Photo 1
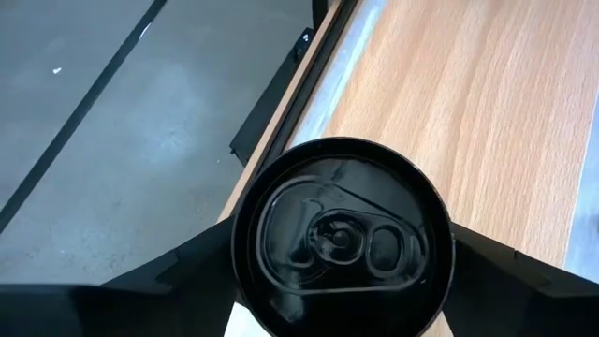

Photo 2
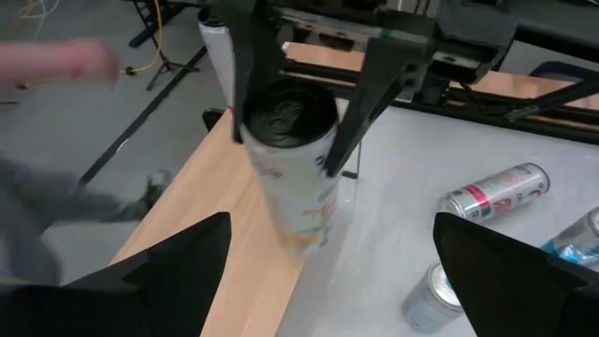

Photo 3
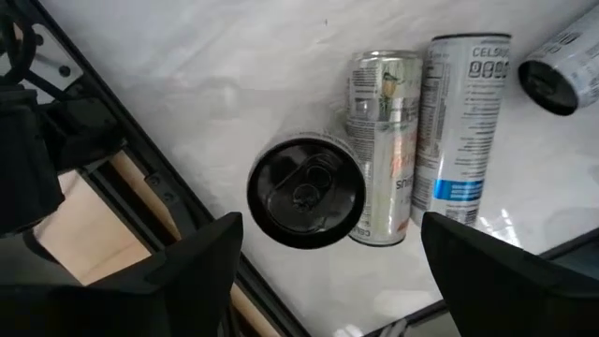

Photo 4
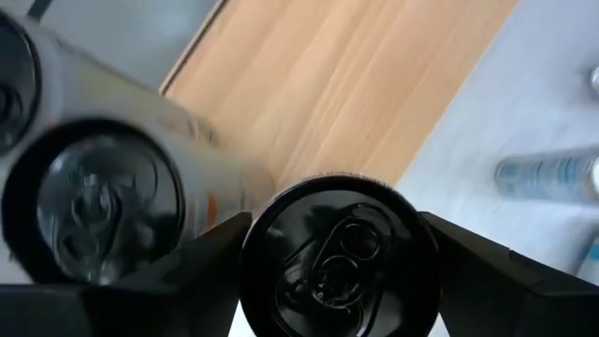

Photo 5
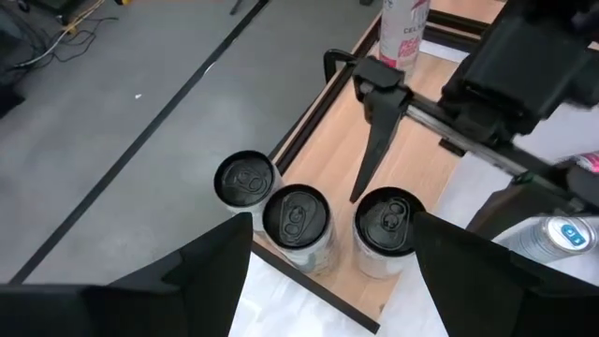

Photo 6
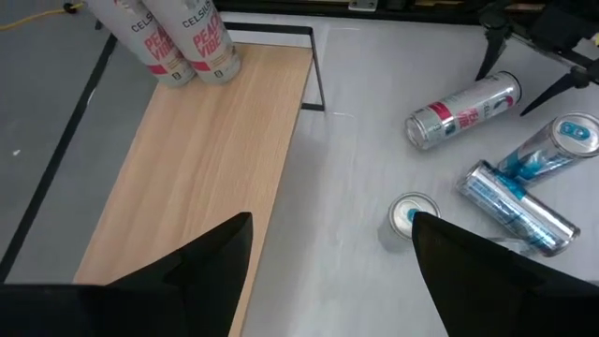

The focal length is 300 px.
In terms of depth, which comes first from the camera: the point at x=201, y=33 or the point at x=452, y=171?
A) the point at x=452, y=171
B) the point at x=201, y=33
B
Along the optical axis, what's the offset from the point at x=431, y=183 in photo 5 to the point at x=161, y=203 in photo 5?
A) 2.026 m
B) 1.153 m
B
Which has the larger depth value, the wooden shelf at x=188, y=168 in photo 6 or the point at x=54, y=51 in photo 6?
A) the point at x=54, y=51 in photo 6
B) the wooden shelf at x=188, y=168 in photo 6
A
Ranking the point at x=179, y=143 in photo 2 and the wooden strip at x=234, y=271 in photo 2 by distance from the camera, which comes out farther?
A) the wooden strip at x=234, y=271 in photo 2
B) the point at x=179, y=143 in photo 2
B
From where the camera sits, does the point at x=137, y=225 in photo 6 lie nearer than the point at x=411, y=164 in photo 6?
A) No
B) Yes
B
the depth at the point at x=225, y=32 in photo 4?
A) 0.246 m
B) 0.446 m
A
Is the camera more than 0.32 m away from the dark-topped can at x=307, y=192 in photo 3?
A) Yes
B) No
B
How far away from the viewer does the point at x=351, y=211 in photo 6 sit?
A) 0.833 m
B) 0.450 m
B
